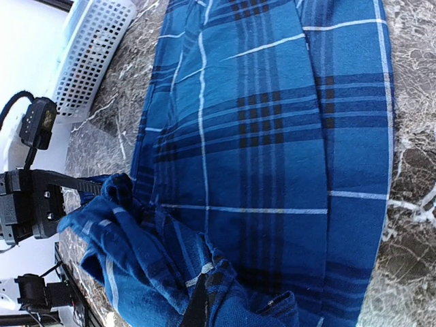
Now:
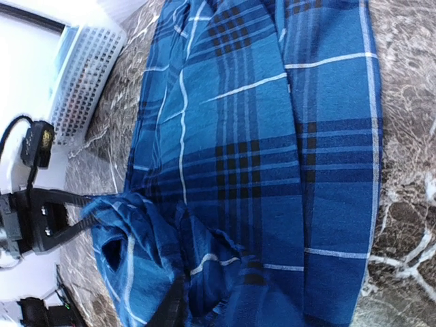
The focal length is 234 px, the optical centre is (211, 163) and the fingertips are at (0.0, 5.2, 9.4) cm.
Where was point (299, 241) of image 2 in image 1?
[322, 183]
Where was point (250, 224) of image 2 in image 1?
[273, 169]
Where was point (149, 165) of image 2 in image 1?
[162, 126]
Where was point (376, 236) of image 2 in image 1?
[393, 180]
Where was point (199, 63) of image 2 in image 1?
[219, 26]
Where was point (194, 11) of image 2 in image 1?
out of view
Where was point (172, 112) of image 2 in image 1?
[189, 71]
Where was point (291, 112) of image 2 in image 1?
[310, 66]
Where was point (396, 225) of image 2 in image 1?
[410, 170]
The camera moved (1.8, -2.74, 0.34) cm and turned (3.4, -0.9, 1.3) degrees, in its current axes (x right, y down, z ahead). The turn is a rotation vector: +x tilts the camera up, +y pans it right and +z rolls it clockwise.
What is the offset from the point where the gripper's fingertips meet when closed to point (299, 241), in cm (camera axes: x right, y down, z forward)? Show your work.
In image 1: (322, 183)
Lens distortion: too large to triangulate
Depth ≈ 12.5 cm
Right of the camera ≈ 5.1 cm
Down from the camera ≈ 4.5 cm
Offset = (right, down, depth) - fingertips = (5.1, 4.5, 12.5) - (0.0, 5.2, 9.4) = (5.1, -0.7, 3.1) cm
Between the fingers? no
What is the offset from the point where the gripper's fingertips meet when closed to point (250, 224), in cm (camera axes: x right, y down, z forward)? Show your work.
In image 1: (273, 169)
Lens distortion: small
With the camera's turn undone = (273, 169) rotated by (-3.4, 0.9, -1.3) degrees = (277, 182)
Parallax in y = 182 - 224 = -42 px
Pixels from centre = 182 - 163 = 19 px
Depth = (focal length * move down - pixels from centre * move ahead) / parallax = (234 * (-2.74) - 19 * 0.34) / (-42) = (-641.16 - 6.46) / (-42) = -647.62 / (-42) = 15.4 cm
Right of the camera = (x - centre x) * depth / focal length = (250 - 211) * 15.4 / 234 = 2.6 cm
Down from the camera = (y - centre y) * depth / focal length = (224 - 163) * 15.4 / 234 = 4.0 cm
Offset = (right, down, depth) - fingertips = (2.6, 4.0, 15.4) - (0.0, 5.2, 9.4) = (2.6, -1.2, 6.0) cm
Between the fingers? no
